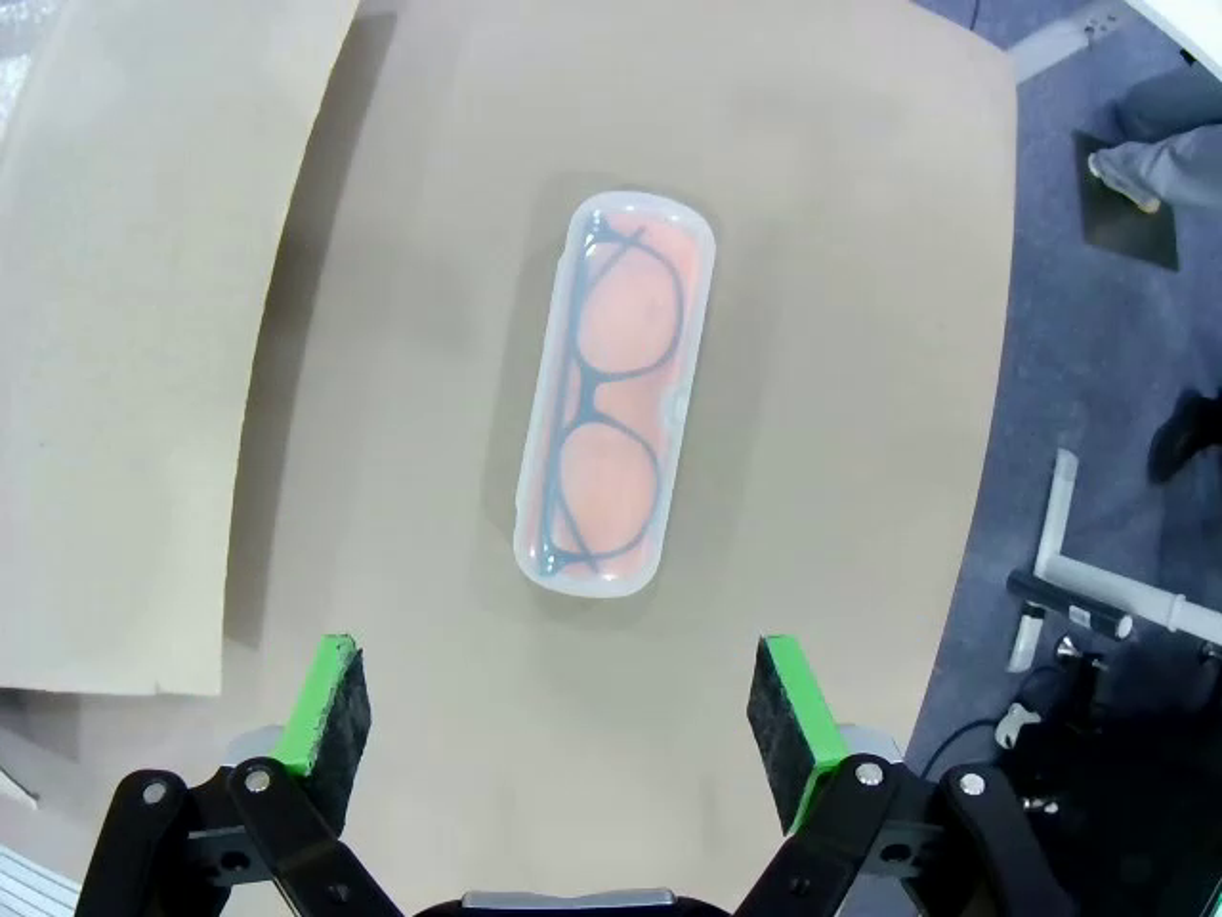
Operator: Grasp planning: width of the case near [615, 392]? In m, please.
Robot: Approx. 0.065 m.
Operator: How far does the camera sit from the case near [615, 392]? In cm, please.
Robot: Approx. 29.0 cm.
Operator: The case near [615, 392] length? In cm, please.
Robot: Approx. 17.8 cm.
